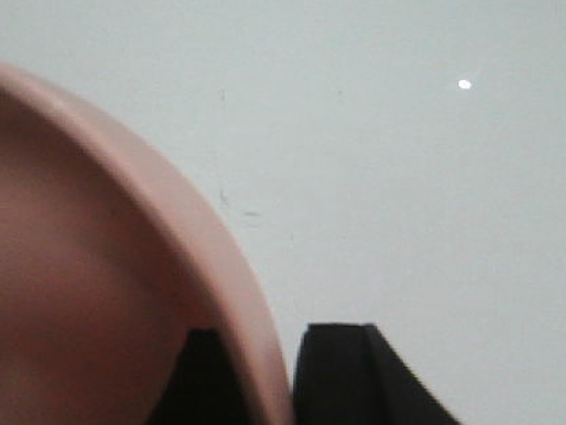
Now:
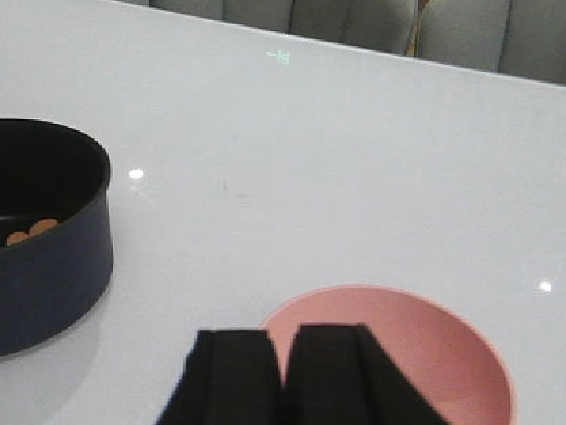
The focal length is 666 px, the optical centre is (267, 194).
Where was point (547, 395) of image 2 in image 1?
out of view
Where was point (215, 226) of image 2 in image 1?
hidden
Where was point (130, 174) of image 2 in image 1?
hidden
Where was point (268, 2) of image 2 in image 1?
out of view
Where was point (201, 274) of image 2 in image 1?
hidden
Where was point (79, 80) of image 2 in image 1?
out of view
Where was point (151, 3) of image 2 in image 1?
out of view
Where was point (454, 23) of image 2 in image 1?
out of view
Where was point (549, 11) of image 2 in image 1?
out of view
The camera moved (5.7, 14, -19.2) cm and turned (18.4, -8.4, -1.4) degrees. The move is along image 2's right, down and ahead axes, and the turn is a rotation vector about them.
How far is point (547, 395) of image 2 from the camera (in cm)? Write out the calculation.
Same point in image 1: out of view, so can't triangulate
Depth: about 40.3 cm
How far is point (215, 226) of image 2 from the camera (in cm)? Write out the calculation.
Same point in image 1: hidden, so can't triangulate
Depth: about 53.9 cm
